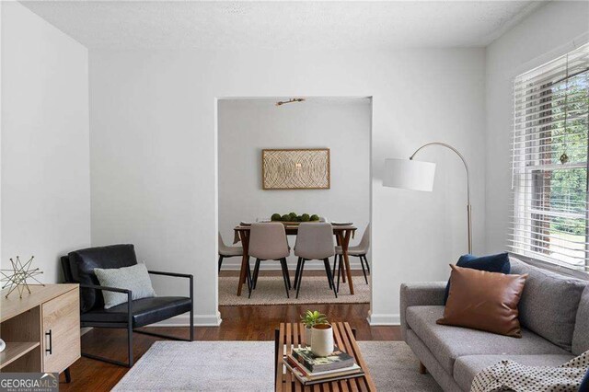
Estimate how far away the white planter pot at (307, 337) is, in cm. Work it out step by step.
Endpoints: (307, 327), (307, 346)
Actual span ≈ 10.1 cm
Span in the image = 346 − 327 = 19 px
Focal length ≈ 490 px
Distance from the camera = focal length × actual span / span in the image = 490 × 10.1 / 19 = 260.5 cm
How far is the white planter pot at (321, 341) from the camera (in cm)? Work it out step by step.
Endpoints: (322, 323), (322, 357)
Actual span ≈ 16.6 cm
Span in the image = 357 − 323 = 34 px
Distance from the camera = focal length × actual span / span in the image = 490 × 16.6 / 34 = 239.2 cm
